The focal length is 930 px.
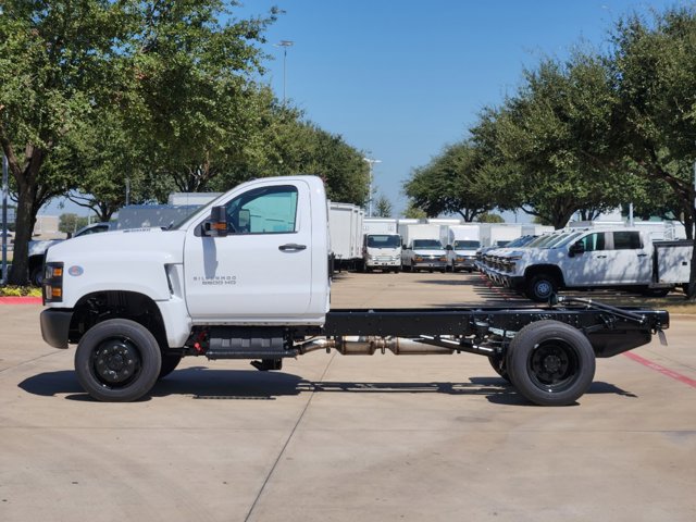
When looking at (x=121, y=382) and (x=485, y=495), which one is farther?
(x=121, y=382)

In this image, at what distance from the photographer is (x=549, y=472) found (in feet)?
22.1

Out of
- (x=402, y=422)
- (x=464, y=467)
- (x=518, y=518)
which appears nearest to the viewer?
(x=518, y=518)

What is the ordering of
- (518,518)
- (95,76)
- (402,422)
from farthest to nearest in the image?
(95,76)
(402,422)
(518,518)

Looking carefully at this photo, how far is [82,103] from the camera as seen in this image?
66.7 feet

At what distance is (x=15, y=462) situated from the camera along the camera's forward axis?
6898 millimetres

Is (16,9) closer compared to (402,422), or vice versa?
(402,422)

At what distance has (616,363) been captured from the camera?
1250 cm

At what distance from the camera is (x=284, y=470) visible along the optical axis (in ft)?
22.2

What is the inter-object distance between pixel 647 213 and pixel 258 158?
45421 millimetres

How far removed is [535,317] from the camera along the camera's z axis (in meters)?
9.56

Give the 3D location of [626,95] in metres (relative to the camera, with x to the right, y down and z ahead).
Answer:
(6.47, -3.85, 21.47)

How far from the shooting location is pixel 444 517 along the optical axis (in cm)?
567

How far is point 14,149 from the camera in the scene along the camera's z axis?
98.9 feet

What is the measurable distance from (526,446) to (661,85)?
14980 millimetres

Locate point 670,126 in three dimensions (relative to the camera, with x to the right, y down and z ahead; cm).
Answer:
(683, -284, 1961)

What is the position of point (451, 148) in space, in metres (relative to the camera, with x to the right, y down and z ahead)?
(8.20, -8.88, 73.06)

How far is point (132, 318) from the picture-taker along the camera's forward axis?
9625 millimetres

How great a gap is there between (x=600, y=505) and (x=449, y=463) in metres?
1.36

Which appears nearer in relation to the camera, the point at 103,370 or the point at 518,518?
the point at 518,518

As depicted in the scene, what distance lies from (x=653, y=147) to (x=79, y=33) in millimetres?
13827

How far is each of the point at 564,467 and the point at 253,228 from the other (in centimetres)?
393

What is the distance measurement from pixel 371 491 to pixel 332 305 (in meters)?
16.2
